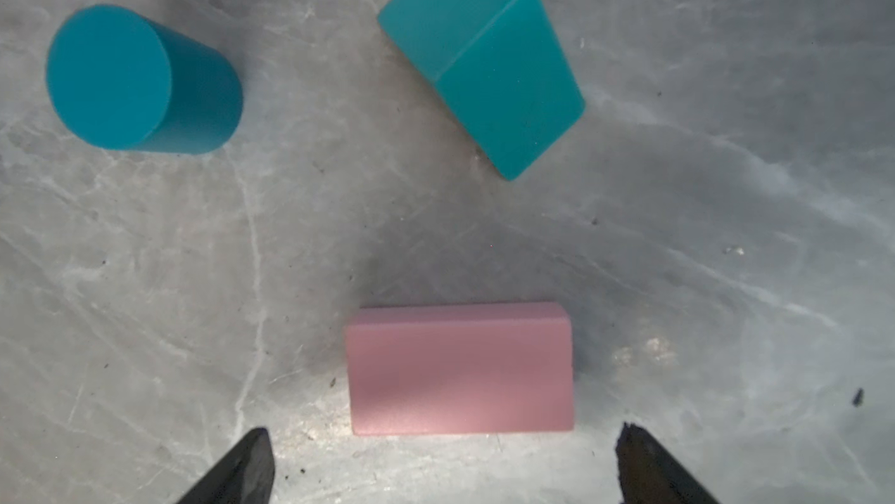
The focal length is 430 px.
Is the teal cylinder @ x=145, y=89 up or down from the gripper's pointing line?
For pointing at the teal cylinder @ x=145, y=89, the required vertical shift in the gripper's own frame is up.

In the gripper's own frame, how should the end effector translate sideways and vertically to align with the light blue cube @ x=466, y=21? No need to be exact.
Move the gripper 1 centimeter to the right and 8 centimeters up.

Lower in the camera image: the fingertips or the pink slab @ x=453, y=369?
In the camera image, the fingertips appear lower than the pink slab @ x=453, y=369.

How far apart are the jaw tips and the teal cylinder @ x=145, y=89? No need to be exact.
The gap is 10 centimeters.

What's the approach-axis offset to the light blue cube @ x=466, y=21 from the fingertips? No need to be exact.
Something like 4 centimeters.

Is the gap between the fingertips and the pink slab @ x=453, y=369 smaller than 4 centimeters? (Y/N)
Y

